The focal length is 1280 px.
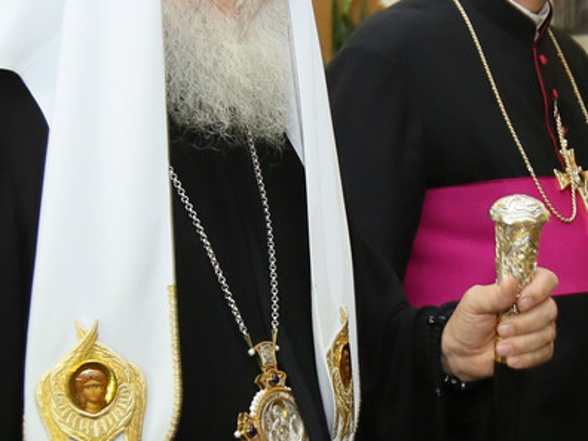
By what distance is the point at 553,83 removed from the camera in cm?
271

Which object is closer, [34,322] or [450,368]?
[34,322]

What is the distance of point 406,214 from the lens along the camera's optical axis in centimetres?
248

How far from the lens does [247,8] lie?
1.65 meters

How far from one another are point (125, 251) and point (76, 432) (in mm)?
203

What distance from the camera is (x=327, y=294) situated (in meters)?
1.66

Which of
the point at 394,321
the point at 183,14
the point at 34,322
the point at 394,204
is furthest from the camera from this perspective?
the point at 394,204

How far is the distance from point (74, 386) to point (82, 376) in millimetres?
14

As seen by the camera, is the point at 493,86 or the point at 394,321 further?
the point at 493,86

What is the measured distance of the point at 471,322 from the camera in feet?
5.76

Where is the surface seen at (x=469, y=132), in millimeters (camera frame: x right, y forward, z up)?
(345, 2528, 173)

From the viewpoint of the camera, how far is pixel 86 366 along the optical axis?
1.40m

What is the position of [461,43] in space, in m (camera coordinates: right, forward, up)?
(0.34, 2.61, 0.36)

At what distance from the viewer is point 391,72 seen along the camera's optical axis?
2535mm

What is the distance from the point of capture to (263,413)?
1.56 meters

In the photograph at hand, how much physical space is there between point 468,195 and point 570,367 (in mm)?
376

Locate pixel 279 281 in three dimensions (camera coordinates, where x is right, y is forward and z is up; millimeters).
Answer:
(-19, 1707, -80)

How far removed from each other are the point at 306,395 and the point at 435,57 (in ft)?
3.69

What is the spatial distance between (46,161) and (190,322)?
0.29m

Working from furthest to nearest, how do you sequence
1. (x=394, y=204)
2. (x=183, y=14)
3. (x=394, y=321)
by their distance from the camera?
(x=394, y=204)
(x=394, y=321)
(x=183, y=14)

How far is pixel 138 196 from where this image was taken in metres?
1.42

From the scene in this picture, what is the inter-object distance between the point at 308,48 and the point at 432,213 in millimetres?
861

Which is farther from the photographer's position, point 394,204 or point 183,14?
point 394,204
